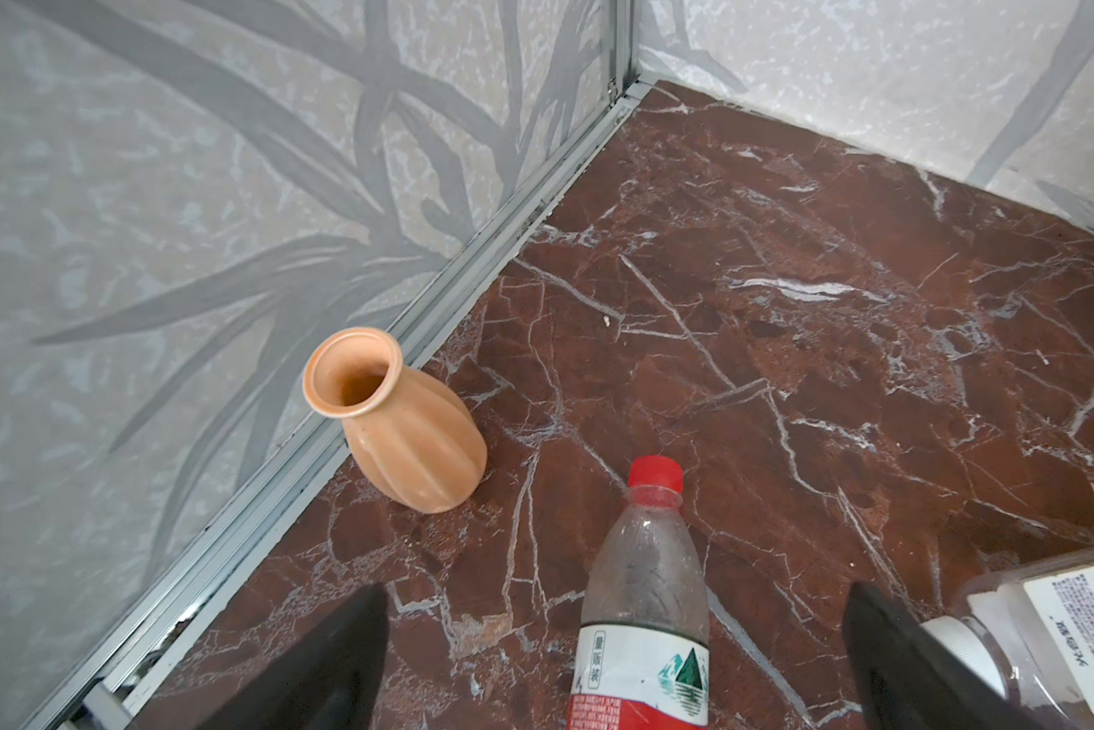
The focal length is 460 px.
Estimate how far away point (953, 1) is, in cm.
37.1
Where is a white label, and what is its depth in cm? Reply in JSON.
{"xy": [640, 665], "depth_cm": 19.3}
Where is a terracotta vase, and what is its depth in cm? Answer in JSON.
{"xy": [408, 425], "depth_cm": 20.4}
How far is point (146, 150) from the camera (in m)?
0.221
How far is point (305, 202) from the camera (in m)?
0.297
